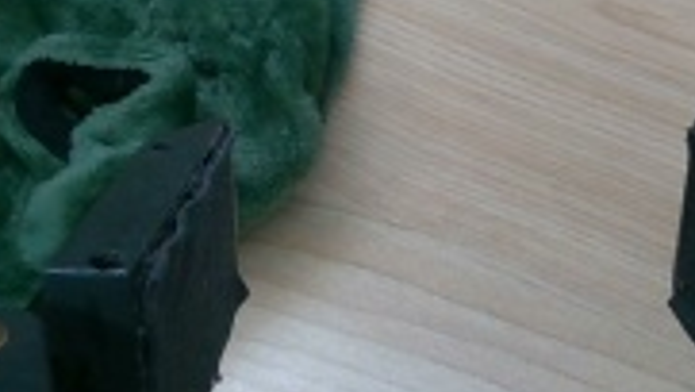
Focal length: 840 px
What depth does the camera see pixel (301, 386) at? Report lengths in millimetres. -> 190 mm
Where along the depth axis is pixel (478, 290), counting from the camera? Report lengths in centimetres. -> 19.6 cm
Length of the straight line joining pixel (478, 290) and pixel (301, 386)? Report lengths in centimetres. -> 4.6 cm
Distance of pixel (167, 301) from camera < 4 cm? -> nope
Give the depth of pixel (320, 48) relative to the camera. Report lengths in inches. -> 8.4 in
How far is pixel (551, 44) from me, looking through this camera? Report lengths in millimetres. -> 234 mm
